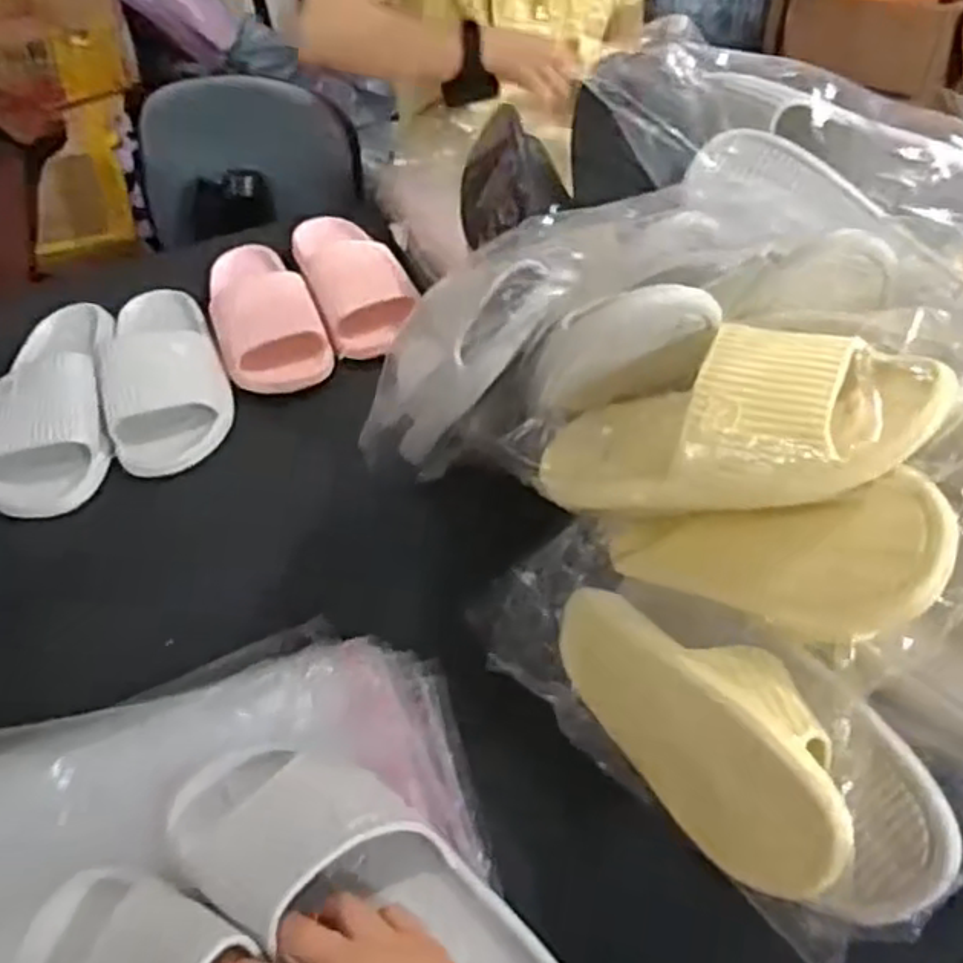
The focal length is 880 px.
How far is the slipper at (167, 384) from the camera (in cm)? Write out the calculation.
Edge pixels: (165, 290), (165, 479)
Real size parallel to the image plane ≈ 18.5 cm
Size in the image = 479 - 290 = 189 px
Depth = focal length × real size / size in the image = 880 × 18.5 / 189 = 86.1 cm
